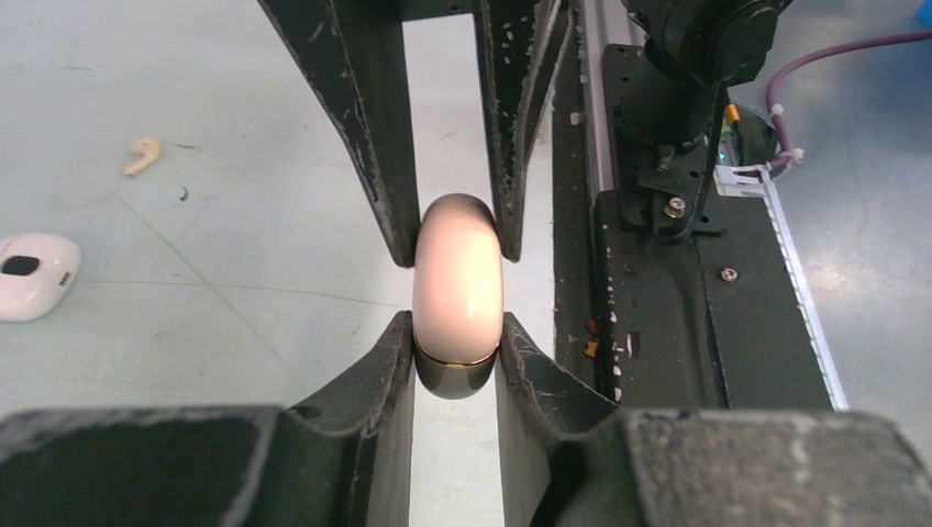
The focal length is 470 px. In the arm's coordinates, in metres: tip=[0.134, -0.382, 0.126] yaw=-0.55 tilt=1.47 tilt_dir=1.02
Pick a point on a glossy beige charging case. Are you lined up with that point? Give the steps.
Glossy beige charging case: at (458, 275)
Going straight down, the gripper lands at: (461, 320)
Offset right in the picture ≈ -0.002 m
Offset up in the picture ≈ -0.008 m (measured in the arm's xy plane; from this camera angle, the point appears above the landing spot)
Picture right, in the arm's axes = (cos(yaw), sin(yaw)) = (cos(-0.55), sin(-0.55)) = (0.853, -0.523)
Picture up, in the arm's axes = (-sin(yaw), cos(yaw)) = (0.523, 0.853)
Move = offset right × picture right + offset up × picture up = -0.002 × (0.853, -0.523) + (-0.008) × (0.523, 0.853) = (-0.006, -0.006) m
Target = tip + move = (0.134, -0.382) + (-0.006, -0.006) = (0.128, -0.388) m
Distance to move = √((-0.006)² + (-0.006)²) = 0.008 m
Lined up (within 0.02 m)? 0.008 < 0.02, so yes
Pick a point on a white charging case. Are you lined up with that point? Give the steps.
White charging case: at (33, 275)
Going straight down, the gripper lands at: (461, 320)
Offset right in the picture ≈ -0.233 m
Offset up in the picture ≈ 0.070 m
Picture right, in the arm's axes = (cos(yaw), sin(yaw)) = (cos(-0.55), sin(-0.55)) = (0.853, -0.523)
Picture up, in the arm's axes = (-sin(yaw), cos(yaw)) = (0.523, 0.853)
Move = offset right × picture right + offset up × picture up = -0.233 × (0.853, -0.523) + 0.070 × (0.523, 0.853) = (-0.162, 0.182) m
Target = tip + move = (0.134, -0.382) + (-0.162, 0.182) = (-0.028, -0.200) m
Distance to move = √((-0.162)² + 0.182²) = 0.244 m
Lined up (within 0.02 m)? 0.244 ≥ 0.02, so no
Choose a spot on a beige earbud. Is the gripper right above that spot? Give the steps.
Beige earbud: at (148, 152)
Going straight down, the gripper lands at: (461, 320)
Offset right in the picture ≈ -0.221 m
Offset up in the picture ≈ 0.184 m
Picture right, in the arm's axes = (cos(yaw), sin(yaw)) = (cos(-0.55), sin(-0.55)) = (0.853, -0.523)
Picture up, in the arm's axes = (-sin(yaw), cos(yaw)) = (0.523, 0.853)
Move = offset right × picture right + offset up × picture up = -0.221 × (0.853, -0.523) + 0.184 × (0.523, 0.853) = (-0.092, 0.273) m
Target = tip + move = (0.134, -0.382) + (-0.092, 0.273) = (0.042, -0.109) m
Distance to move = √((-0.092)² + 0.273²) = 0.288 m
Lined up (within 0.02 m)? 0.288 ≥ 0.02, so no
